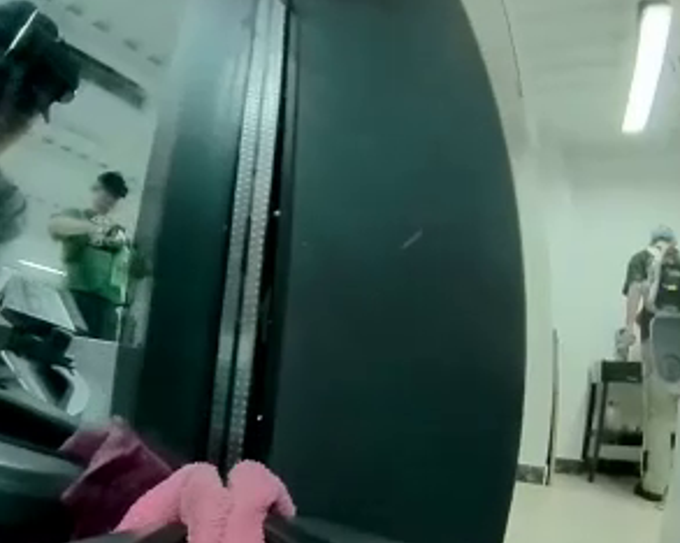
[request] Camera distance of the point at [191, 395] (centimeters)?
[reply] Estimated at 13.8 centimeters.
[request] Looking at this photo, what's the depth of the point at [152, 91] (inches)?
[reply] 97.7 inches.
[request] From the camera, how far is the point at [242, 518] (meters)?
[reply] It's roughly 0.076 meters from the lens.
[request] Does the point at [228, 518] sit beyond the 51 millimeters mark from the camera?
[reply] Yes.
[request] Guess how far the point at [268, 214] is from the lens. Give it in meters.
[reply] About 0.156 meters from the camera.
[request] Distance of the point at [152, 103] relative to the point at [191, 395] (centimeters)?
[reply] 315.9 centimeters or so.
